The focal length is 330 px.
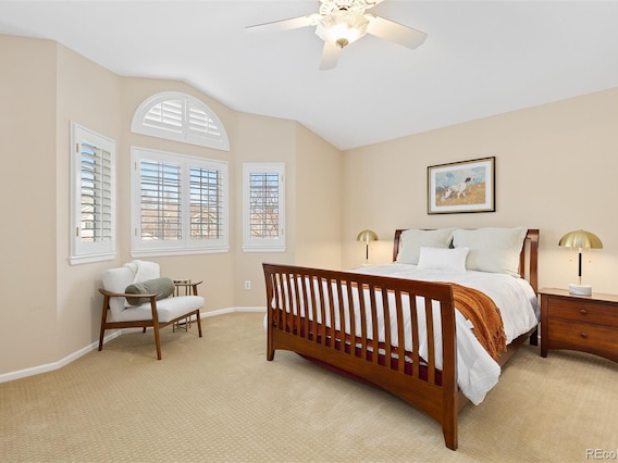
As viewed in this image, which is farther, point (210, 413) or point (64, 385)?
point (64, 385)

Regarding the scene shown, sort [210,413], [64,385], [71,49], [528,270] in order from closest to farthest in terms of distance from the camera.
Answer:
[210,413]
[64,385]
[71,49]
[528,270]

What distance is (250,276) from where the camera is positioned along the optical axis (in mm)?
4739

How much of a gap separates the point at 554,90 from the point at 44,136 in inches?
187

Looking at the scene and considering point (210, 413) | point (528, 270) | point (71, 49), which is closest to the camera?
point (210, 413)

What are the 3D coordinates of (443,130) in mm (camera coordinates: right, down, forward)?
(1739, -1303, 4284)

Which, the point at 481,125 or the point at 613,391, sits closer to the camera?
the point at 613,391

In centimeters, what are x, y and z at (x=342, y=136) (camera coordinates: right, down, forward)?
(51, -145, 505)

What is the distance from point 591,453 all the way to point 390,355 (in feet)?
3.65

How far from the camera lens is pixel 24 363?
8.86ft

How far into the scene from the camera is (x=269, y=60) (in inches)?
133

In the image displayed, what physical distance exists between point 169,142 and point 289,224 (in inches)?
74.4

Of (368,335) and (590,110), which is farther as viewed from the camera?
(590,110)

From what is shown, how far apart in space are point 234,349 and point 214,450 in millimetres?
1530

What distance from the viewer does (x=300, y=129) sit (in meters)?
4.81

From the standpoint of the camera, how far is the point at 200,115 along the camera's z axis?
4370 millimetres

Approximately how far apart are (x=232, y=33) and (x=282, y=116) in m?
1.71

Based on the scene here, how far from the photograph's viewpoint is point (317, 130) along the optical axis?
16.4 ft

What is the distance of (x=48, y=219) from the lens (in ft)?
9.22

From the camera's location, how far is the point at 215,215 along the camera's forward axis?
4558mm

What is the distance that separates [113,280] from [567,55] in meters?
4.55

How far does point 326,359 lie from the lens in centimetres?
255

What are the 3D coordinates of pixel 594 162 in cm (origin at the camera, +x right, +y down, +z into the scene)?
(277, -67, 321)
